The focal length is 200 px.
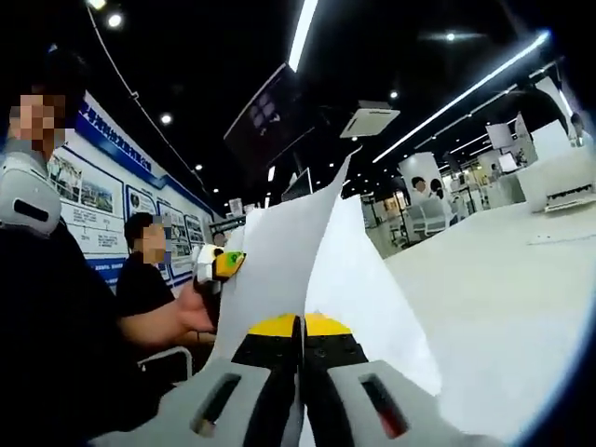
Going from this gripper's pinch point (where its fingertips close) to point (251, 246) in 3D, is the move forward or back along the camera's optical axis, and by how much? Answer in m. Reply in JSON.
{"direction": "forward", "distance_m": 0.112}

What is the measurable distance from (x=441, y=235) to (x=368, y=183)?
4.833m

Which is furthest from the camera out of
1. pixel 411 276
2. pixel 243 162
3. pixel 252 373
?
pixel 243 162

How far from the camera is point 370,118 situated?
9.326ft

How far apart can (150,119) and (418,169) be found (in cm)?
653.8

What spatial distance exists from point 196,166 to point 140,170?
5.936ft

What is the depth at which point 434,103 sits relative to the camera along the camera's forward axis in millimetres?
2787

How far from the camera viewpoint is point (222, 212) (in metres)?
6.012

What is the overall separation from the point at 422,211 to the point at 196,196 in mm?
4904

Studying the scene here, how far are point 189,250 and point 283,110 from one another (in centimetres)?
326.8

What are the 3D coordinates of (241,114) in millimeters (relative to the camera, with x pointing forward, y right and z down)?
(863, -293, -581)

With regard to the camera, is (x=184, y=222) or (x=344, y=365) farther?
(x=184, y=222)

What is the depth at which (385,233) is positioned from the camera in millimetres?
4814

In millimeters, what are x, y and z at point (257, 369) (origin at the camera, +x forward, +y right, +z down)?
(56, -15, 51)

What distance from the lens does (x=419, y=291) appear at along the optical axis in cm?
28.2

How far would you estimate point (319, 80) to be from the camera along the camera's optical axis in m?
2.216

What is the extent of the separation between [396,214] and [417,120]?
2.395 metres

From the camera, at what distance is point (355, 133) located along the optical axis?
331.7 centimetres

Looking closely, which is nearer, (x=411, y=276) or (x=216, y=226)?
(x=411, y=276)

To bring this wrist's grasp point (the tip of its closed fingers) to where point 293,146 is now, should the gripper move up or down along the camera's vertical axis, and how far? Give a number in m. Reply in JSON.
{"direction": "up", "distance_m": 0.388}

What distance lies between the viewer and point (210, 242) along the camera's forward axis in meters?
4.798

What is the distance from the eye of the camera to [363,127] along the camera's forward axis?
122.44 inches

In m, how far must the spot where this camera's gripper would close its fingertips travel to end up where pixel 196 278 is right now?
0.247

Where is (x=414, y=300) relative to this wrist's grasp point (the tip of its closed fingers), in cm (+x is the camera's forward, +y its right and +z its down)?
(13.4, 17.6, 6.3)

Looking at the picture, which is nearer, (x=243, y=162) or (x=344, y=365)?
(x=344, y=365)

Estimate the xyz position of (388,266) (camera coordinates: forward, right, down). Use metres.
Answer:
(0.502, 0.252, 0.112)

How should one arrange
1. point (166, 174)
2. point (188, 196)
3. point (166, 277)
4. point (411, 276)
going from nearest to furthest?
point (411, 276)
point (166, 277)
point (166, 174)
point (188, 196)
